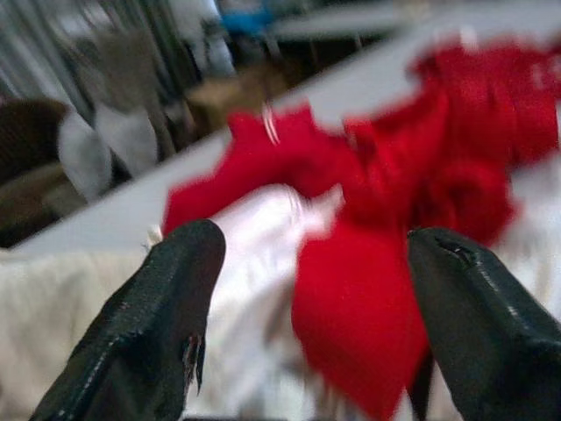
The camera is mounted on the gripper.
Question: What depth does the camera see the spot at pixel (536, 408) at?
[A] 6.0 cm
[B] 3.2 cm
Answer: [A] 6.0 cm

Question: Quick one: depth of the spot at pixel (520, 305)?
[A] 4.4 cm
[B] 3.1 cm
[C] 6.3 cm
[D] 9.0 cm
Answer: [C] 6.3 cm

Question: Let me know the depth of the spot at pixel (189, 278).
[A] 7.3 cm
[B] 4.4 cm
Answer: [A] 7.3 cm

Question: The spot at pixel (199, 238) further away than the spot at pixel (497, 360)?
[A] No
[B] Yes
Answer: [B] Yes

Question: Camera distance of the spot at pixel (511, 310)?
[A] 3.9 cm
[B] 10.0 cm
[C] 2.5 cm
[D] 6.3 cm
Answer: [D] 6.3 cm

